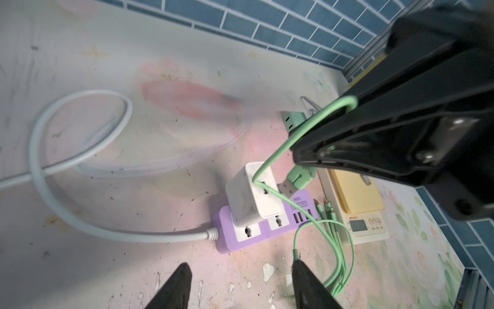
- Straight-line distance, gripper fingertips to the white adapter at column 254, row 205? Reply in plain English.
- Right now, the white adapter at column 254, row 205 is 69 millimetres from the gripper tips.
